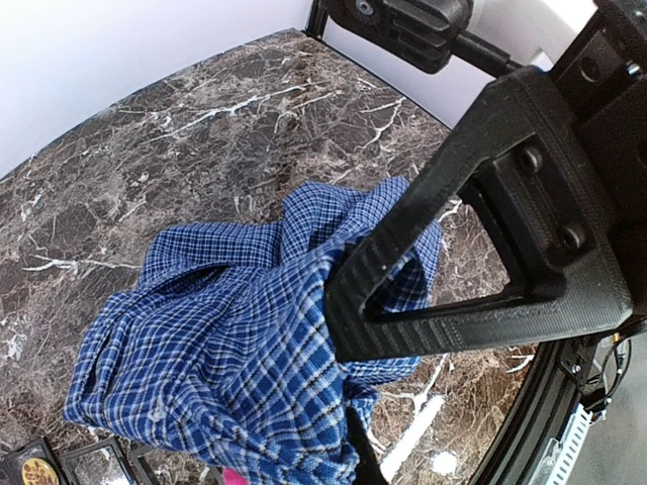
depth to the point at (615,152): 5.7 cm
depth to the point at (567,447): 32.9 cm
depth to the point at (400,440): 31.4 cm
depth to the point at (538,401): 35.8 cm
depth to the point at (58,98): 36.7 cm
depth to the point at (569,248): 6.8 cm
